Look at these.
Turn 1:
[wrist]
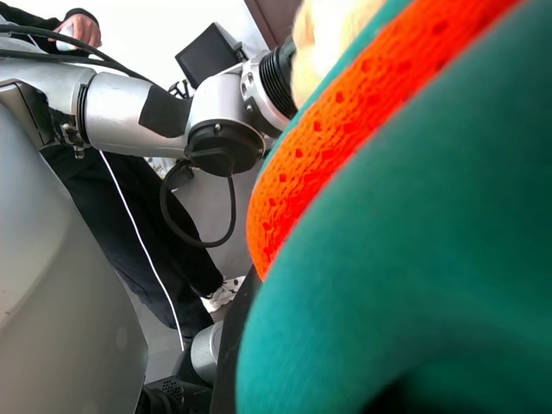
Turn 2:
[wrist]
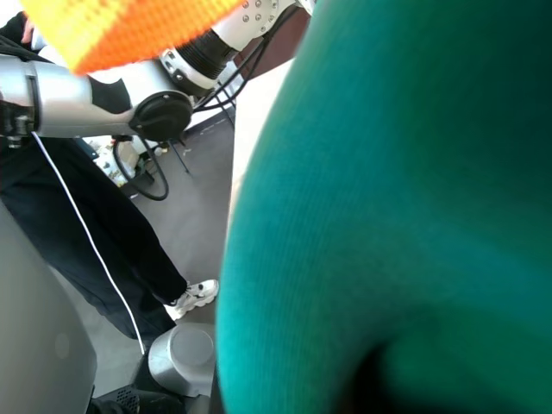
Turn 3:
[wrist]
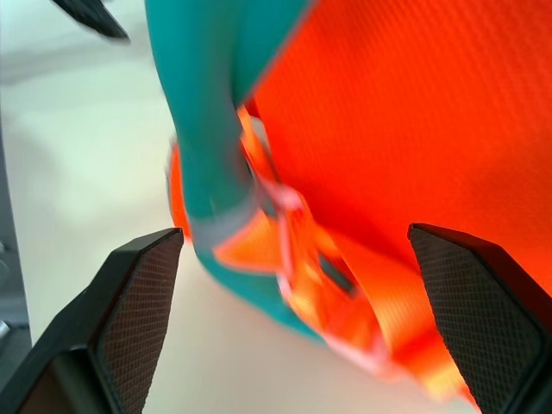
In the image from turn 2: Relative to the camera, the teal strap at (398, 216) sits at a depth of 2.4 in.
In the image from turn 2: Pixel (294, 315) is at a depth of 2.5 in.
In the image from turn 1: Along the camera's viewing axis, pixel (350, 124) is 2.3 in out.
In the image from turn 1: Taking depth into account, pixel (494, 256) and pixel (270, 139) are 10.0 in apart.
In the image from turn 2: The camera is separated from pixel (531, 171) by 2.4 in.
